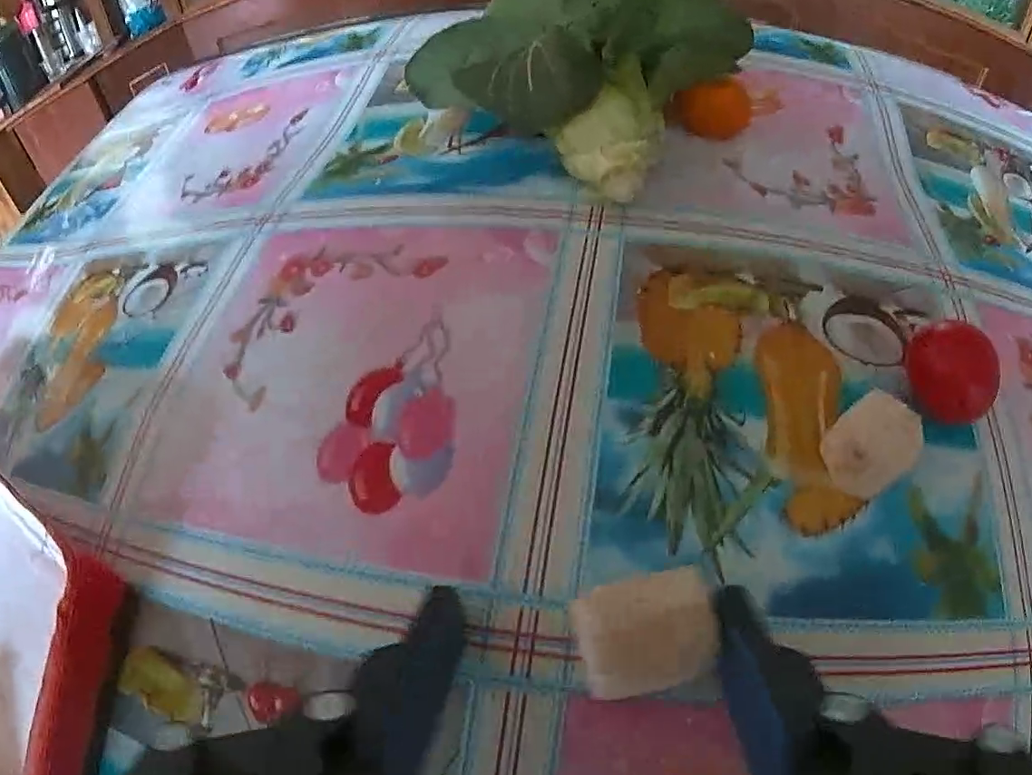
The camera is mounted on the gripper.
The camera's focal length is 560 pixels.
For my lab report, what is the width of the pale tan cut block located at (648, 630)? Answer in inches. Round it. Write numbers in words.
One inch
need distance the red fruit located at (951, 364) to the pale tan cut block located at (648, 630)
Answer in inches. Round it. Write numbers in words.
Five inches
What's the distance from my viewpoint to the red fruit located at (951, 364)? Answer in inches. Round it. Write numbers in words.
Five inches
